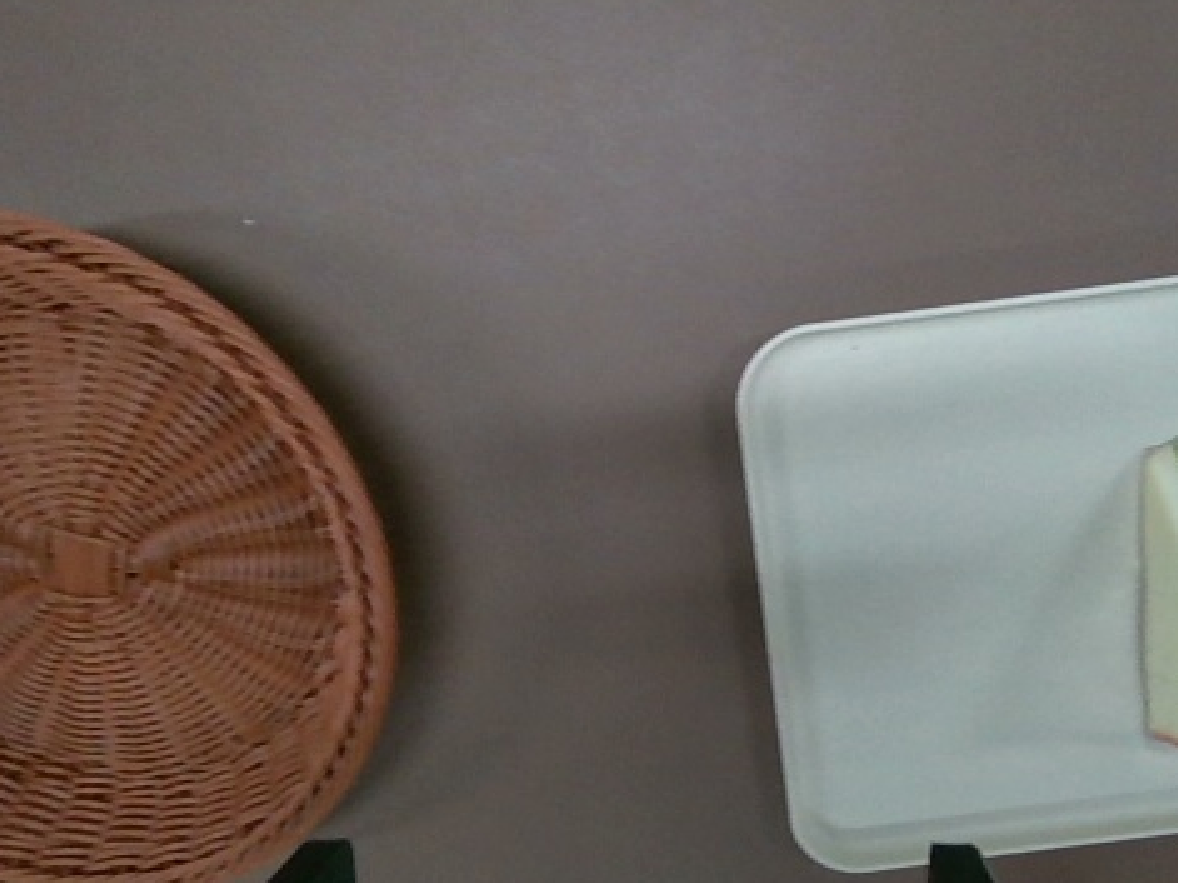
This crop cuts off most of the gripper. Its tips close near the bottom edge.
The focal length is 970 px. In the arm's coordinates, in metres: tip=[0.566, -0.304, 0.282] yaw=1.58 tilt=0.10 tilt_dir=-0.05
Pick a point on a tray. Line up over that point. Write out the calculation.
Tray: at (919, 584)
Where the gripper would land: (693, 500)
Gap right in the image ≈ 0.103 m
Gap up in the image ≈ -0.041 m
Image right, in the arm's axes = (cos(yaw), sin(yaw)) = (cos(1.58), sin(1.58)) = (-0.009, 1.000)
Image up, in the arm's axes = (-sin(yaw), cos(yaw)) = (-1.000, -0.009)
Move = gap right * image right + gap up * image up = 0.103 * (-0.009, 1.000) + (-0.041) * (-1.000, -0.009) = (0.040, 0.103) m
Goal = tip + move = (0.566, -0.304) + (0.040, 0.103) = (0.606, -0.201) m
Length of the move = sqrt(0.040^2 + 0.103^2) = 0.110 m
Lined up before moving (within 0.02 m)? 0.110 >= 0.02, so no
